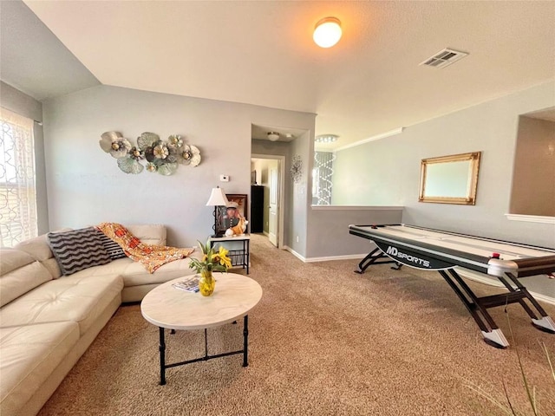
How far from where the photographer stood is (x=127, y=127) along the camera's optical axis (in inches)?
128

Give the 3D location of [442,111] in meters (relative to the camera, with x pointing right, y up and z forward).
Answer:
(2.61, 1.53, 3.74)

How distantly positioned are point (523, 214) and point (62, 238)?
541 centimetres

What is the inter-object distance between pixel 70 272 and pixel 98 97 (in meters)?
2.28

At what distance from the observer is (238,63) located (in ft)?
8.25

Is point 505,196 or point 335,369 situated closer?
point 335,369

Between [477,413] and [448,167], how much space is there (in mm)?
3393

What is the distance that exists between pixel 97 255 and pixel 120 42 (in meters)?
2.14

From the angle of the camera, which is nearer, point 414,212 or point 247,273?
point 247,273

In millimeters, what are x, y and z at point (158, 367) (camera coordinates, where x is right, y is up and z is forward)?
(-855, -1140, 1694)

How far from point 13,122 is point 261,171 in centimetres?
523

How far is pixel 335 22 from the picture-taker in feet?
6.02

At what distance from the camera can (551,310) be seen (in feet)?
8.45

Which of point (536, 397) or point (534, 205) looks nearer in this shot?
point (536, 397)

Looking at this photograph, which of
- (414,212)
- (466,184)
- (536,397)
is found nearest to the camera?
(536,397)

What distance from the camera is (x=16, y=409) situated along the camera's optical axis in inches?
43.9

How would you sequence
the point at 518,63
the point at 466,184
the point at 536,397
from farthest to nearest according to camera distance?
the point at 466,184 > the point at 518,63 > the point at 536,397

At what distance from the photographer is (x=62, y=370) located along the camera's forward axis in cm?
152

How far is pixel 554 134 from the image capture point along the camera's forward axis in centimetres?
319

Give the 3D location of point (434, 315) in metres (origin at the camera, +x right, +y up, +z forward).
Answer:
(1.62, -1.10, 2.44)

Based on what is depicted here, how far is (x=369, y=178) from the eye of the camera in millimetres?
5520

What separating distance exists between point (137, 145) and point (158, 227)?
117cm

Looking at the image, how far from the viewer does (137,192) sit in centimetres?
332
